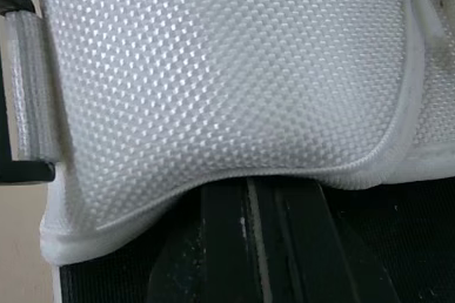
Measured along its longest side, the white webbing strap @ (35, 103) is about 0.025 metres.
